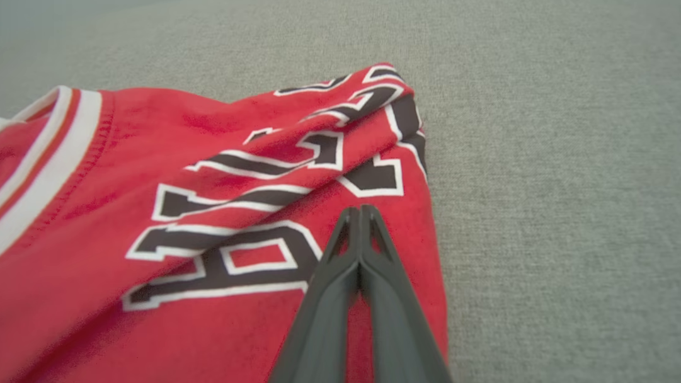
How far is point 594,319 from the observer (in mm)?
102

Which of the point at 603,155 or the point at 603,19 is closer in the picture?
the point at 603,155

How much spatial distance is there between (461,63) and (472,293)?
13.9 cm

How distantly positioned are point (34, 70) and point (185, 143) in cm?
26.7

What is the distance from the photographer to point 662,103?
14.8 centimetres

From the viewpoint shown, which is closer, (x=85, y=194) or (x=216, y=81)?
(x=85, y=194)

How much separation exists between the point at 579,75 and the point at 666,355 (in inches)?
5.61

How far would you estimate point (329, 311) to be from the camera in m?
0.066

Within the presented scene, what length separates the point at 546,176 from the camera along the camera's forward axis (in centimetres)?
13.3

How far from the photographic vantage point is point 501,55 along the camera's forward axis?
186 mm

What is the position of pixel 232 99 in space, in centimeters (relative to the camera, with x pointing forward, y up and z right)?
(19.3, 5.7, -6.6)

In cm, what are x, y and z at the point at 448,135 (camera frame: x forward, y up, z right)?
(15.4, 2.8, 5.4)

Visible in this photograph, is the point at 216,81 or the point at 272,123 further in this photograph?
the point at 216,81

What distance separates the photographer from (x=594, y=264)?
0.363ft

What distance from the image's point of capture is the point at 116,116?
0.143 m

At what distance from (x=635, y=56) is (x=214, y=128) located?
24.1 cm

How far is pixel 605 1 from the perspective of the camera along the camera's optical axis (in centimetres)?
21.7
